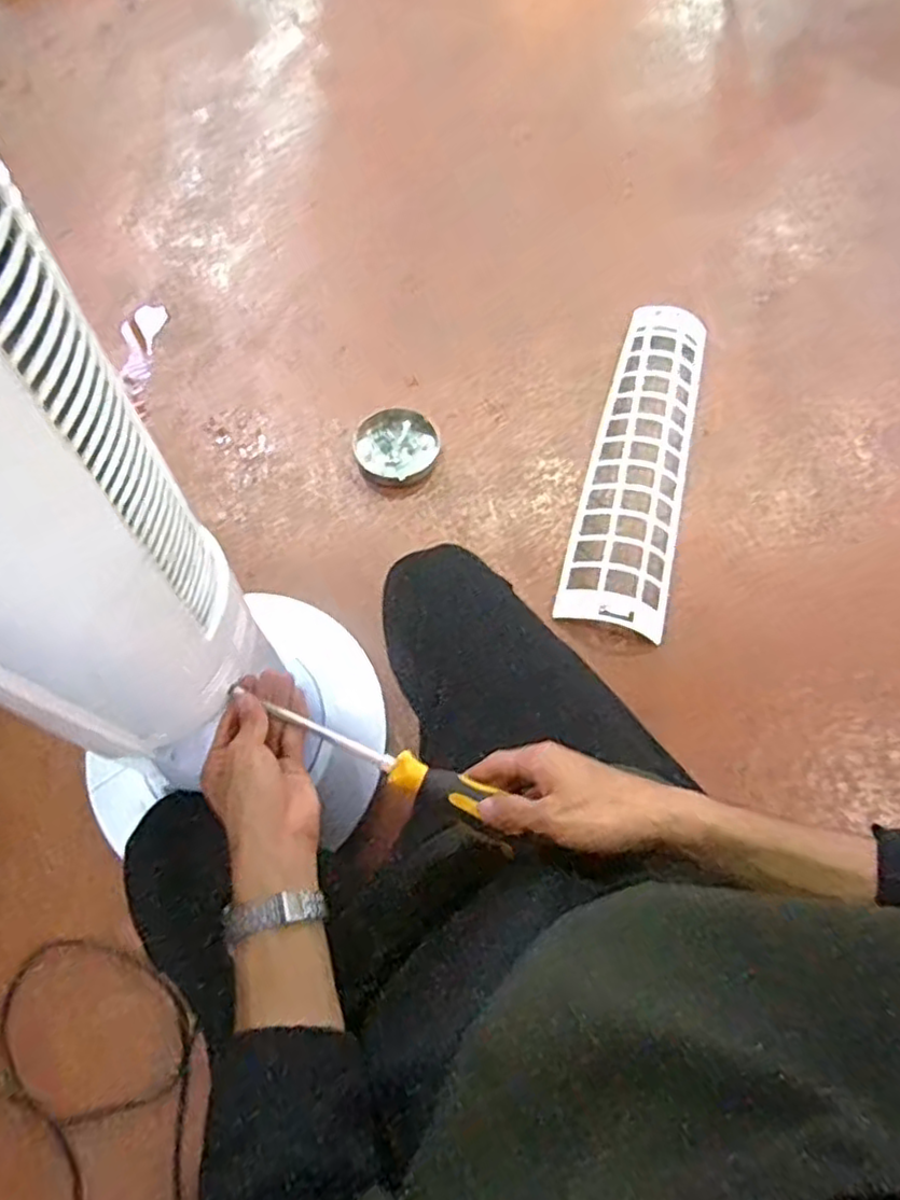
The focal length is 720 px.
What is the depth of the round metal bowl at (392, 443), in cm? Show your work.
Edge pixels: (352, 448), (441, 448)
Physical size: about 12.9 cm
Size in the image = 441 - 352 = 89 px
Depth = focal length * physical size / size in the image = 720 * 12.9 / 89 = 104.4 cm
